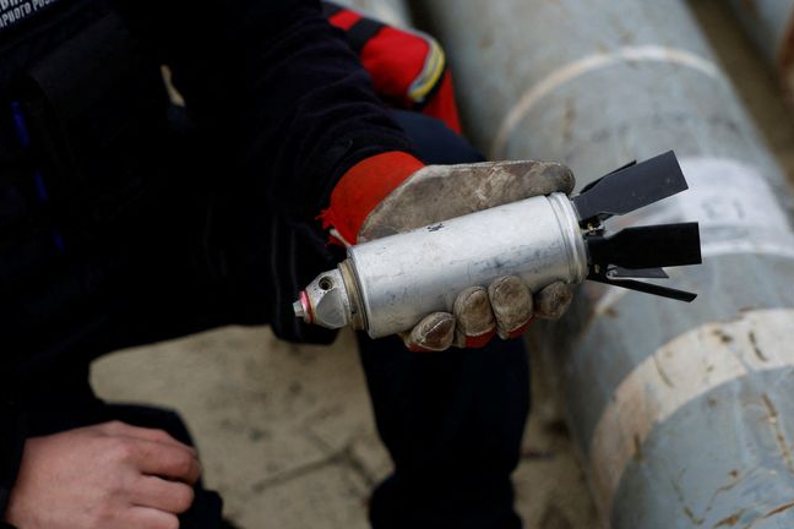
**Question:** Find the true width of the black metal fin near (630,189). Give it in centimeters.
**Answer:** 2.8 centimeters

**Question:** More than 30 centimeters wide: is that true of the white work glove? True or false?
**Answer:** False

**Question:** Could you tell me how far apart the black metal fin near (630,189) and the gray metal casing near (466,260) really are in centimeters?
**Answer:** 12.1 centimeters

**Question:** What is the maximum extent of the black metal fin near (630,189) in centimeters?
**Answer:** 7.4 centimeters

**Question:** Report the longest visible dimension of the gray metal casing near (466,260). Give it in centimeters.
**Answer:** 15.2 centimeters

